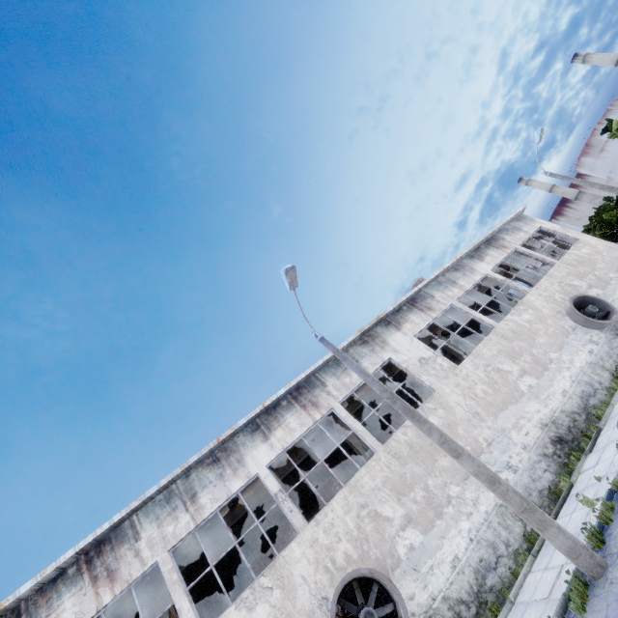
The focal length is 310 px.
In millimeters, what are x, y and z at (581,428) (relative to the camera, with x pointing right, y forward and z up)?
(11297, 12797, -4939)

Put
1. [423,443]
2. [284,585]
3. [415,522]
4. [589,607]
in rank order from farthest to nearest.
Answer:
[423,443], [415,522], [284,585], [589,607]

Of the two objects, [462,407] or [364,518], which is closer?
[364,518]

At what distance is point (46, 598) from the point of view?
32.4 feet

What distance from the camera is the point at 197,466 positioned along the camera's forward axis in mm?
12484

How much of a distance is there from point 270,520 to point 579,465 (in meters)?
20.6

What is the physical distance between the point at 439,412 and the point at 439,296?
771cm

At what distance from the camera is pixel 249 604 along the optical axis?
9.53 metres

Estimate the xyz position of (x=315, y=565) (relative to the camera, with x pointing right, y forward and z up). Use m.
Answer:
(0.21, 10.12, -8.40)

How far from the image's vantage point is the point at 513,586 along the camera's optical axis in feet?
31.2

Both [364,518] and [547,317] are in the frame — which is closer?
[364,518]

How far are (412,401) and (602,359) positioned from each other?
66.6ft

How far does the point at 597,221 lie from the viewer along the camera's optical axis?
139 ft

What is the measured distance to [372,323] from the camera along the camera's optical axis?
16922 millimetres

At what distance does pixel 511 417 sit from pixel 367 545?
8.00 m

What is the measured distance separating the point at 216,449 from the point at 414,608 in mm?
8509

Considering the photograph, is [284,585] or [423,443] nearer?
[284,585]

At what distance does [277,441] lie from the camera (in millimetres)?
13039

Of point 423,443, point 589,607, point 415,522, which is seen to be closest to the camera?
point 589,607

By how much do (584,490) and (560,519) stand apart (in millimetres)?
1200

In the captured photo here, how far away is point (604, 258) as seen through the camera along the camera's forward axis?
20531mm

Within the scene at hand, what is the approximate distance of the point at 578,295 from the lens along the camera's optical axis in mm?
17297

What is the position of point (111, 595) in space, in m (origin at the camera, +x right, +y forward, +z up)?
(-6.30, 9.85, -9.13)
